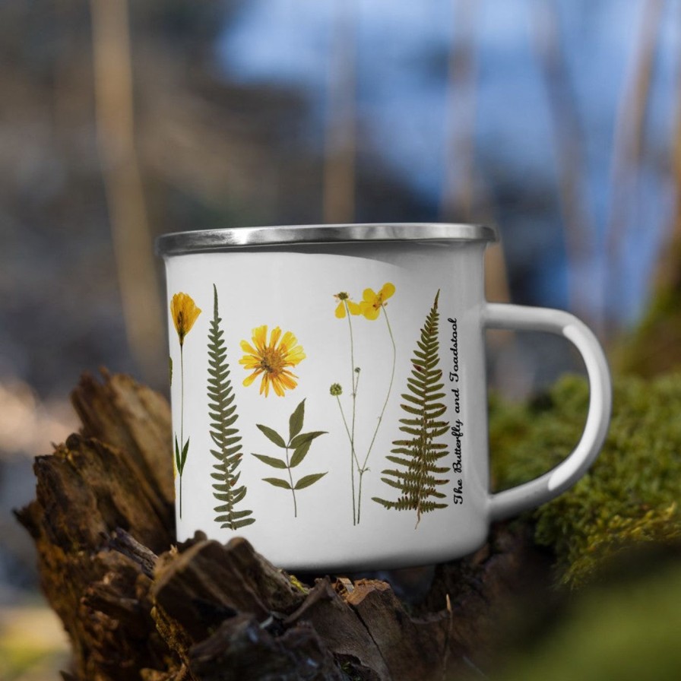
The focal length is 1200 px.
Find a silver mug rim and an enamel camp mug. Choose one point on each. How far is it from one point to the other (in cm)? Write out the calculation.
Silver mug rim: at (320, 235), depth ≈ 30.0 cm
Enamel camp mug: at (345, 391), depth ≈ 30.8 cm
Offset in the image plane ≈ 4.0 cm
Depth offset = 30.8 - 30.0 = 0.8 cm
Total distance = sqrt(offset in the image plane^2 + depth offset^2) = sqrt(4.0^2 + 0.8^2) = 4.1 cm
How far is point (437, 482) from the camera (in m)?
0.318
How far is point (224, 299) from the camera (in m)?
0.312
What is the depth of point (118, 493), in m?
0.342
